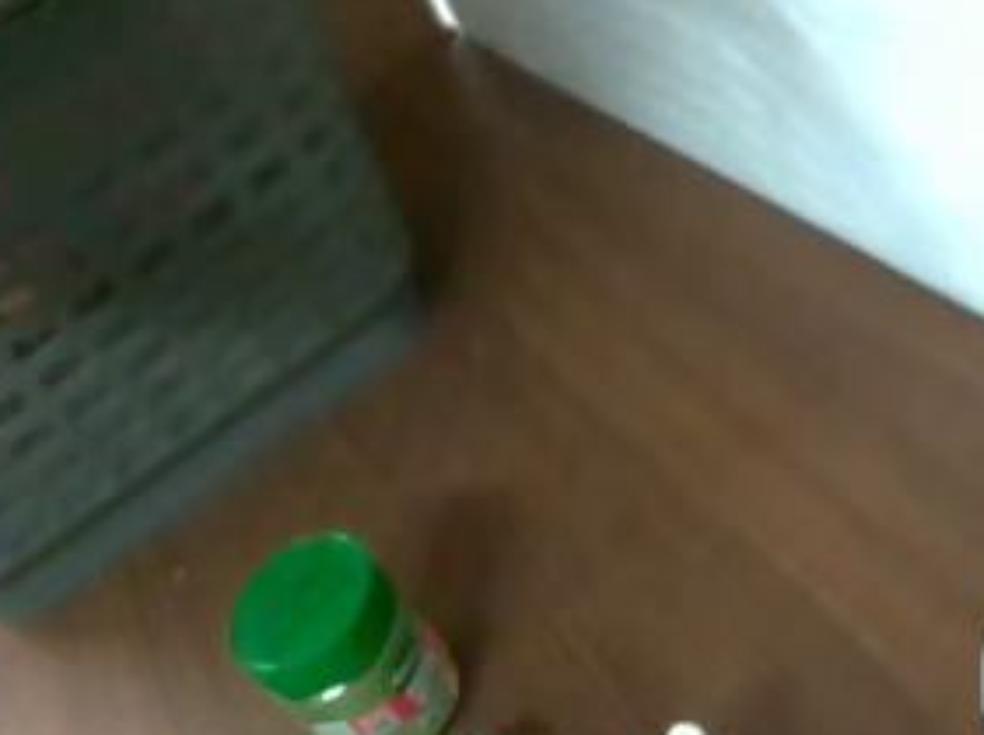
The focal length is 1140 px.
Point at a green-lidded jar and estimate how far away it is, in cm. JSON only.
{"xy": [330, 642], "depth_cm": 42.8}
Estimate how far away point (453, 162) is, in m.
0.826
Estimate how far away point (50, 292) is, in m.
0.556
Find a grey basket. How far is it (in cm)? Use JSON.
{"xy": [19, 211], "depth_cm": 52.6}
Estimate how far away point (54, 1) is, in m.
0.479
